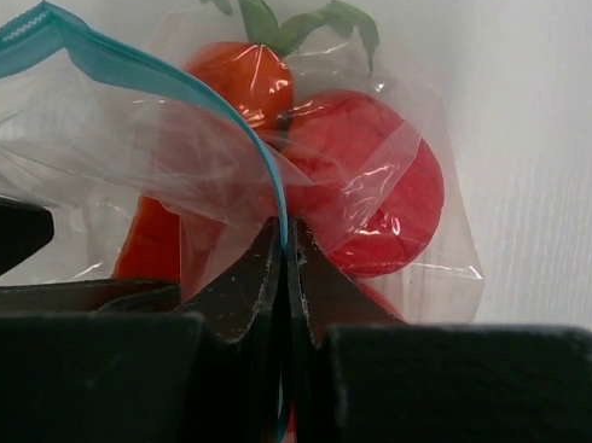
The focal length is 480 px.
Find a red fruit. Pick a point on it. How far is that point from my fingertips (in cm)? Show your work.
Where the fingertips would meet: at (285, 226), depth ~ 14.9 cm
Red fruit: at (338, 127), depth ~ 15.1 cm
Ahead = object depth - fingertip depth = 15.1 - 14.9 = 0.2 cm
Right of the fingertips ~ 1.7 cm
Down from the fingertips ~ -3.1 cm
Straight-line distance = sqrt(ahead**2 + right**2 + down**2) = sqrt(0.2**2 + 1.7**2 + (-3.1)**2) = 3.5 cm
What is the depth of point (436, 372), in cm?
3.2
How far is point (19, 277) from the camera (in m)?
0.21
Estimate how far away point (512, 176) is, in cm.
20.9
